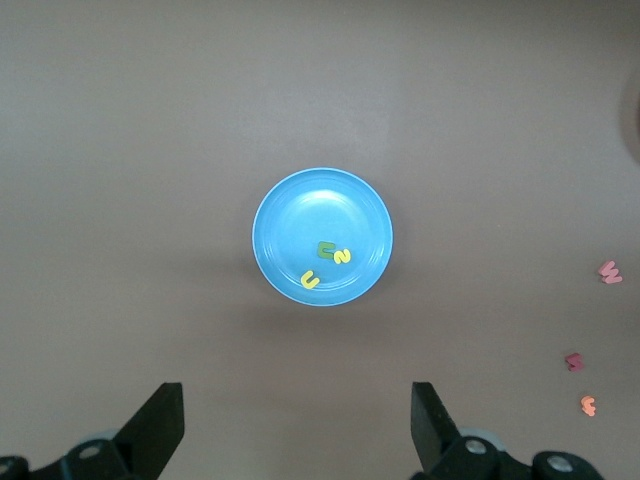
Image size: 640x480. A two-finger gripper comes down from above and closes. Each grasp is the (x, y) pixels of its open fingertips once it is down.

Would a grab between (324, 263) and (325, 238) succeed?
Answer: Yes

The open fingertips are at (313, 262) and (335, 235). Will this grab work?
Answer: Yes

